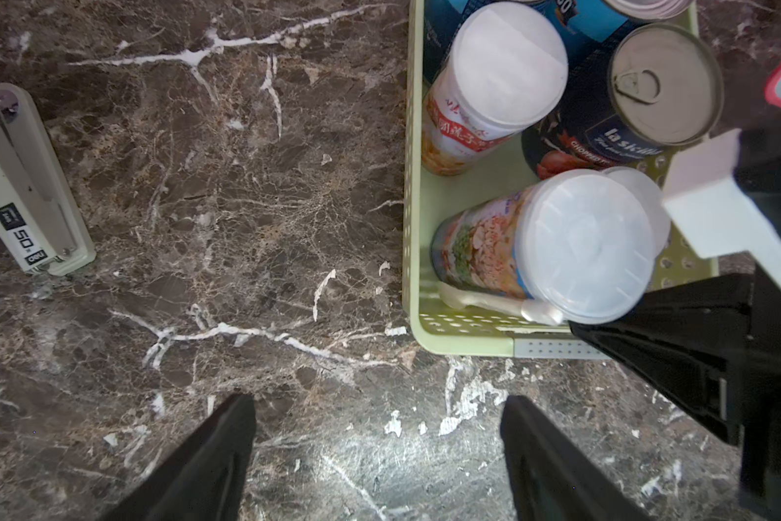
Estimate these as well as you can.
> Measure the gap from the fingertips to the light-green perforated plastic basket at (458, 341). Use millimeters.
Approx. 116 millimeters
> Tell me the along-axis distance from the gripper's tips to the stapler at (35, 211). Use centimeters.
Approx. 14.7 centimeters
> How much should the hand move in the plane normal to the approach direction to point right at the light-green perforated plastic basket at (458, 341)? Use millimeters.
Right: 49 millimeters, down: 60 millimeters
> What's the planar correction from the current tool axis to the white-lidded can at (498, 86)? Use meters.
Right: 0.066 meters, up: 0.070 meters
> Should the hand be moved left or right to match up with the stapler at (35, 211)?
Left
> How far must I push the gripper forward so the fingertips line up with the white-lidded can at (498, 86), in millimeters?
Approx. 131 millimeters
